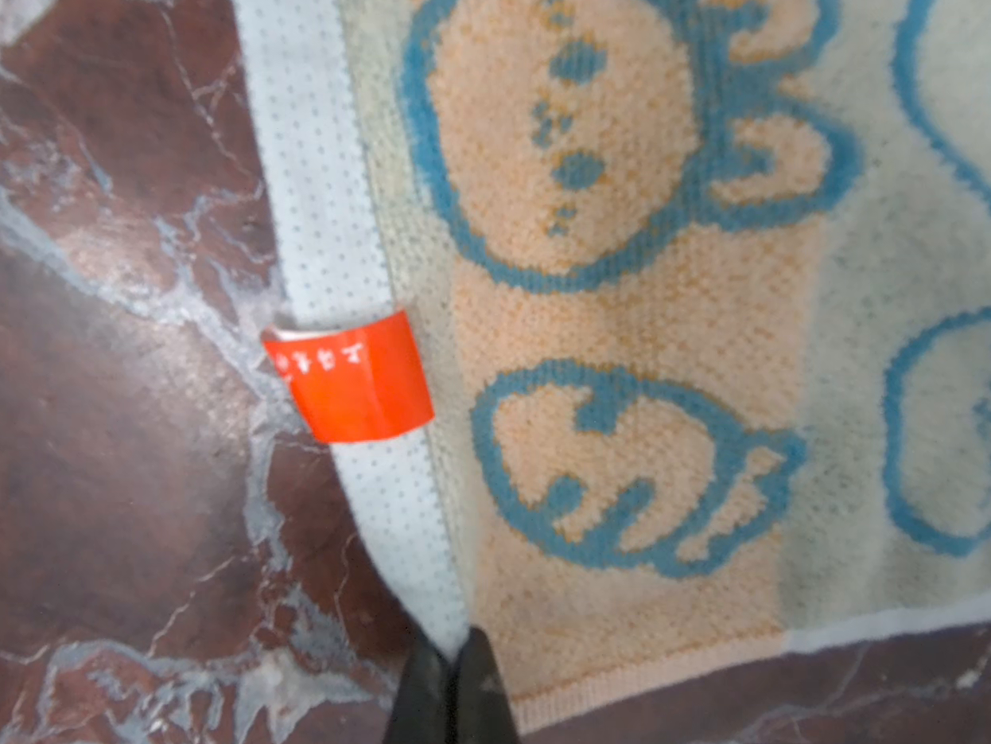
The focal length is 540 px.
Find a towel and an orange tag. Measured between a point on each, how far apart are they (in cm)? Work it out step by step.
Towel: pixel (762, 153), depth ≈ 8.8 cm
Orange tag: pixel (354, 375), depth ≈ 8.5 cm
Gap across the image ≈ 7.4 cm
Depth gap = 8.8 - 8.5 = 0.3 cm
Total distance = √(gap across the image² + depth gap²) = √(7.4² + 0.3²) = 7.4 cm
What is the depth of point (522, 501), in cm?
9.5
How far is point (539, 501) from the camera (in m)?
0.096
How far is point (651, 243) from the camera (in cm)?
8.9
